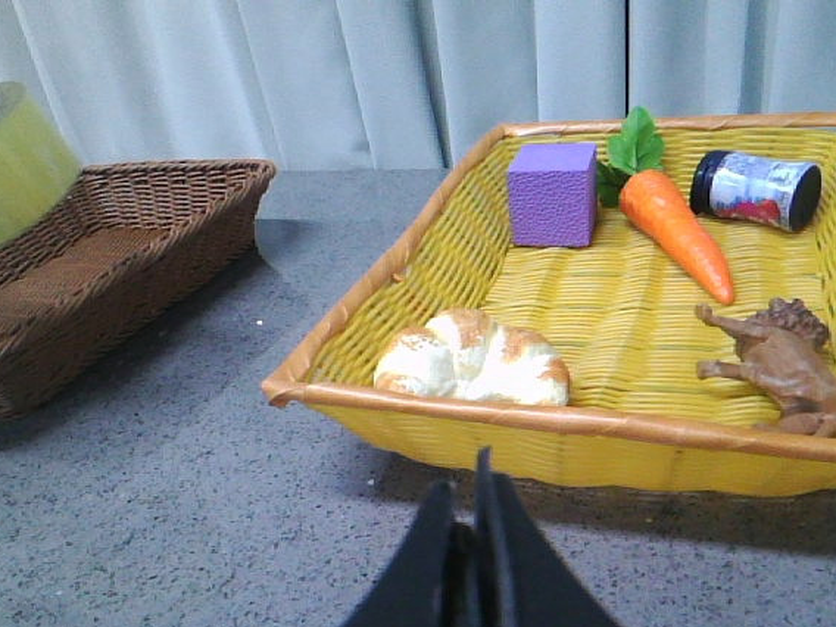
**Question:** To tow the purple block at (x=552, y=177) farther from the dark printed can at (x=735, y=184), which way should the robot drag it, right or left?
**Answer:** left

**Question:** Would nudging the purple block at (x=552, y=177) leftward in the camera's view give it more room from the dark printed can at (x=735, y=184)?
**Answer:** yes

